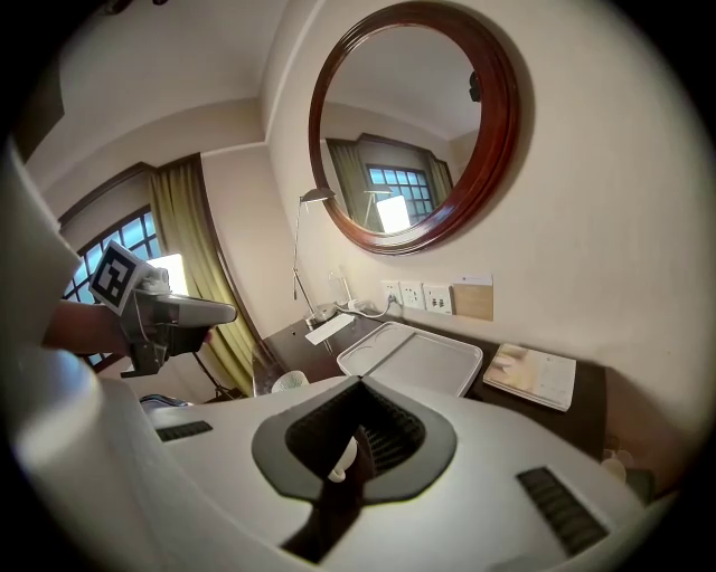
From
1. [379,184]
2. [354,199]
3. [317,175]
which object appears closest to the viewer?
[379,184]

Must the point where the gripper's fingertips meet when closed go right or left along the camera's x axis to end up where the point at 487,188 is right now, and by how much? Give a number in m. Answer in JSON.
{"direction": "right", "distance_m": 0.241}

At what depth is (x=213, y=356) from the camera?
114.5 cm

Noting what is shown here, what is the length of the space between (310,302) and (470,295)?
1.341 metres

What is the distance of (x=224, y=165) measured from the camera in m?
0.986

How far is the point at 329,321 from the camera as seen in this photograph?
2.545 ft

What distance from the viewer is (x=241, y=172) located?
106.8cm

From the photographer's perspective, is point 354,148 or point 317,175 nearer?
point 354,148

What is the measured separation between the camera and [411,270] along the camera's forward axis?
51.0 cm

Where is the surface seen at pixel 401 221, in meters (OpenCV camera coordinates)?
(0.115, -0.188, 0.450)

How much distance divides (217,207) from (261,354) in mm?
1221

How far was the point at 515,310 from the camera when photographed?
29.0 cm

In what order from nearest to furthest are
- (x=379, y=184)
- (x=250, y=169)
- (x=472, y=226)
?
(x=472, y=226) < (x=379, y=184) < (x=250, y=169)

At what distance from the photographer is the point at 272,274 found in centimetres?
129.9

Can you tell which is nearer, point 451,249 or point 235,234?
point 451,249

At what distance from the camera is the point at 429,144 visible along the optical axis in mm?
292

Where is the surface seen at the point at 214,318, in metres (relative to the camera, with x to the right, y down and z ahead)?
(-0.184, 0.039, 0.171)

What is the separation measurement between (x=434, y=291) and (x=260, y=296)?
4.280ft

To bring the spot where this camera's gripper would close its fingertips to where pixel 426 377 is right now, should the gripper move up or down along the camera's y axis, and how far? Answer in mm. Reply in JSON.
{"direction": "down", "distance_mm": 138}

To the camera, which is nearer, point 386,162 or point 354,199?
point 386,162

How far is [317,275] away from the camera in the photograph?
48.94 inches

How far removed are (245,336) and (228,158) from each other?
153.0 centimetres

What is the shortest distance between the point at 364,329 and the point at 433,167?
0.545 m

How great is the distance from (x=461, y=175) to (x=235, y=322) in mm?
1589

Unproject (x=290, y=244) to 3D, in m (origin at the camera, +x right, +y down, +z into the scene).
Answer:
(-0.600, -0.377, 1.355)

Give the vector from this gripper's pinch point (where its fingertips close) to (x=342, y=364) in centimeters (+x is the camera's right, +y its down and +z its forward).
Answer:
(-4.1, 15.7, 32.9)

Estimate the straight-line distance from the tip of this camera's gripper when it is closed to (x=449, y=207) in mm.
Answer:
368
